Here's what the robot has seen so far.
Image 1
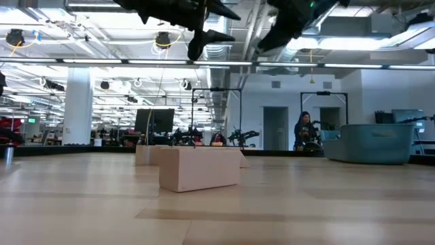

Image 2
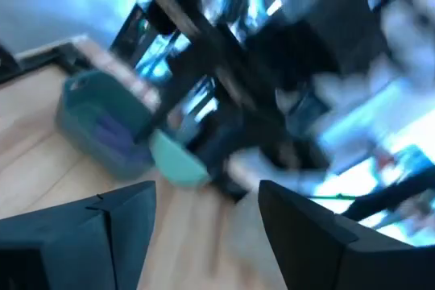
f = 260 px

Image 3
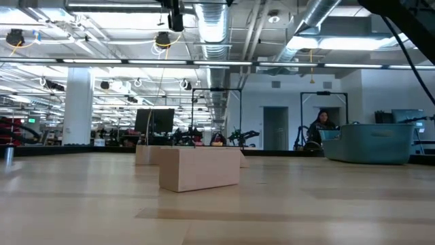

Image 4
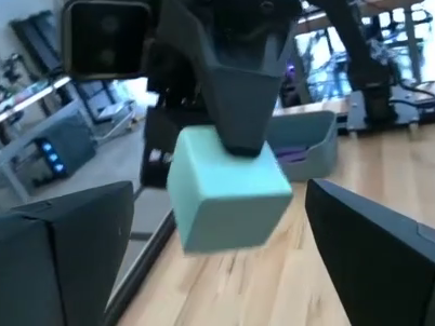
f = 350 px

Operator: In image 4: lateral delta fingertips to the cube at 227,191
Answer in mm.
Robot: For the cube at 227,191: 3 millimetres to the right.
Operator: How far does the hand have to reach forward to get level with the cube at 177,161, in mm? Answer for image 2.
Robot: It's 55 millimetres.
